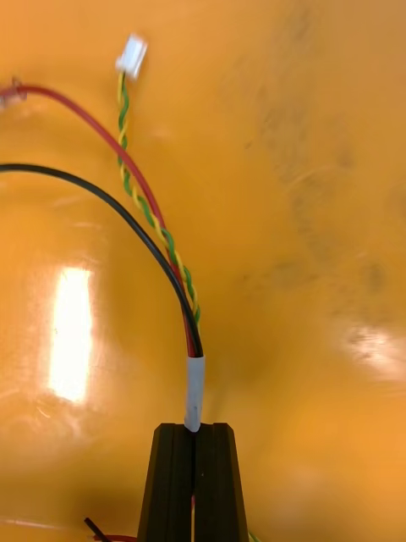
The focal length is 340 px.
> Estimate the distance that separates the spot at pixel x=69, y=58 and the spot at pixel x=266, y=349. Report lengths in centimetres. No need to be exact. Just the number.
11
> In this picture, how far from the camera is the white plug at x=131, y=55 (centimetres)? No need to be exact. Just the number.
9
> What's the distance to the spot at pixel x=125, y=66 from the camera position (centimetres)? No need to be exact. Just the number.
9
> Estimate depth: the spot at pixel x=311, y=425. Report lengths in centimetres. No need to be exact. Just the number.
13
> Please determine whether the spot at pixel x=328, y=323 is closer to the camera than the spot at pixel x=138, y=103. True or false?
false
